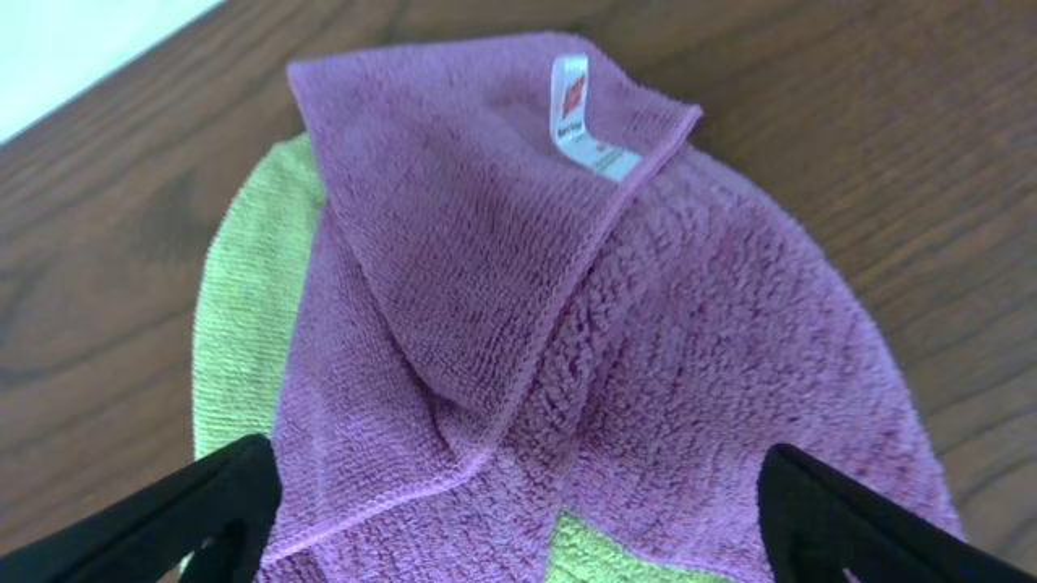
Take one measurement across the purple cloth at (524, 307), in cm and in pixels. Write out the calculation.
Actual span ~ 14.9 cm
Edge pixels: (300, 307), (861, 307)
Span in pixels = 861 - 300 = 561 px
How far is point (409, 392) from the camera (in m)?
0.136
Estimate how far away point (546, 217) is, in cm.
12.5
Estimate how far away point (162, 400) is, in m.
0.195
